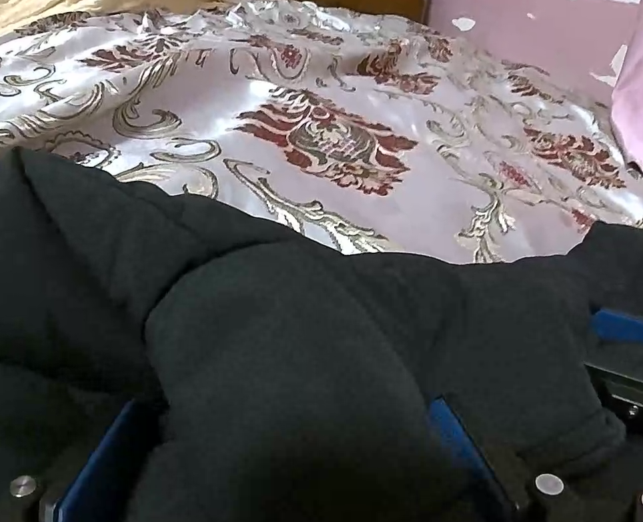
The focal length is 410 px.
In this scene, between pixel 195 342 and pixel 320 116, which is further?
pixel 320 116

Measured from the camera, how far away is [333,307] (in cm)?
10.9

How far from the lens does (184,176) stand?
207mm

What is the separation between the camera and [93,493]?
0.206ft

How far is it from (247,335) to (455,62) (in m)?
0.899

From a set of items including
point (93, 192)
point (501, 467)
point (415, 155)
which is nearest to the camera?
point (501, 467)

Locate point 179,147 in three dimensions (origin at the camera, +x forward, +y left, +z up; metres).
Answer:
(0.246, 0.089, 0.074)

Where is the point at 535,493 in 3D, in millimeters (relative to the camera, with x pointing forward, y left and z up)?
(62, -42, -43)

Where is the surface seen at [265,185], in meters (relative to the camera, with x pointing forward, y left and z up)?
(0.225, 0.031, 0.042)

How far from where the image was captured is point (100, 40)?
40.3 centimetres

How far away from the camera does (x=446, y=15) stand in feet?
4.488

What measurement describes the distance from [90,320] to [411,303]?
104mm

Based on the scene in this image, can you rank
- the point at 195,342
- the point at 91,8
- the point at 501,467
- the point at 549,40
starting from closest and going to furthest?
the point at 501,467 < the point at 195,342 < the point at 91,8 < the point at 549,40

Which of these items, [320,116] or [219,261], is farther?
[320,116]

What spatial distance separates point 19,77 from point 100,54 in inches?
4.24

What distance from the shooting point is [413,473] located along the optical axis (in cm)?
7.8

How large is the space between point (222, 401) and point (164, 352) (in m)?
0.026

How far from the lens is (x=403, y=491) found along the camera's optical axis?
0.075m

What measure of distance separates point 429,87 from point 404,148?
0.254m

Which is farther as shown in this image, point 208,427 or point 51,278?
point 51,278

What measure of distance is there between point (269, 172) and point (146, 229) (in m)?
0.138

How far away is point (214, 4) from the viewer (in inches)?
39.75

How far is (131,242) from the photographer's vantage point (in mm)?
116
